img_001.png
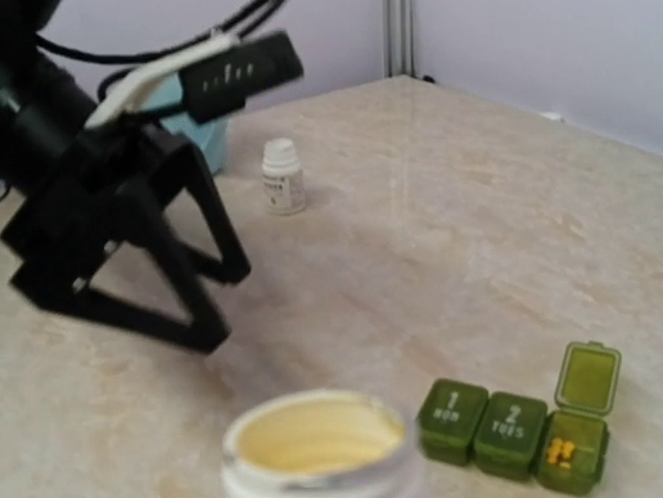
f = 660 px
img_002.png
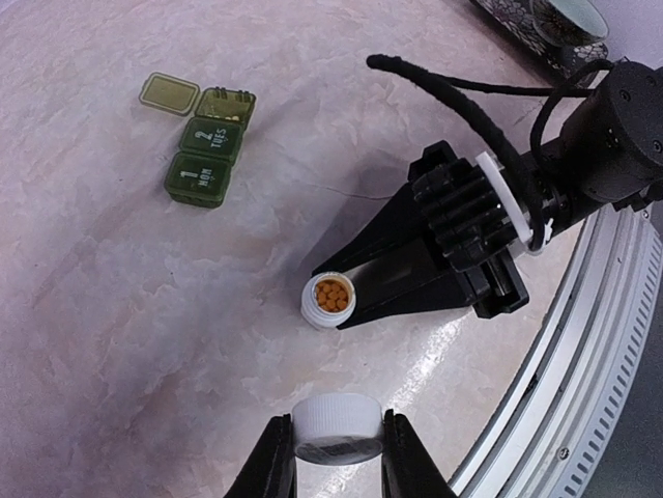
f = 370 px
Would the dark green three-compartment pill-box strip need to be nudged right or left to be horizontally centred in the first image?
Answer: Left
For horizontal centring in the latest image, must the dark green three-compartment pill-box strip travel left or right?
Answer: Right
